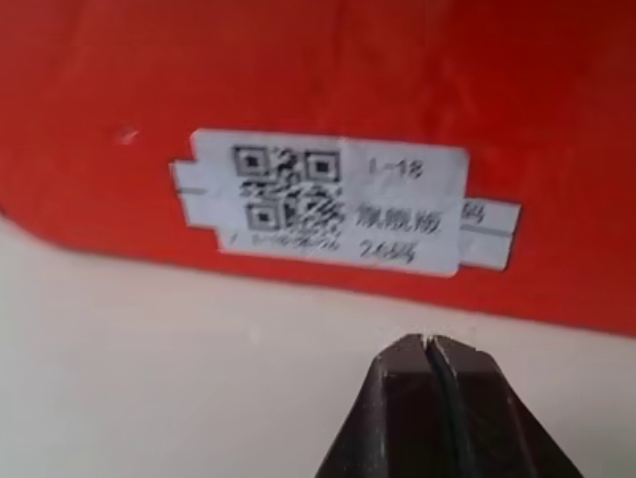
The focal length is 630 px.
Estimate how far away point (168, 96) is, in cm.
11.4
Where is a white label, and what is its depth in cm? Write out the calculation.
Location: (344, 207)
Edge pixels: (176, 185), (517, 218)
Size in pixels = sqrt((517 - 176)**2 + (218 - 185)**2) = 343 px
Real size ~ 7.0 cm
Depth = focal length * real size / size in pixels = 630 * 7.0 / 343 = 12.9 cm
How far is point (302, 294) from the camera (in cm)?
14.6
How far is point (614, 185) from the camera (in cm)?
10.6
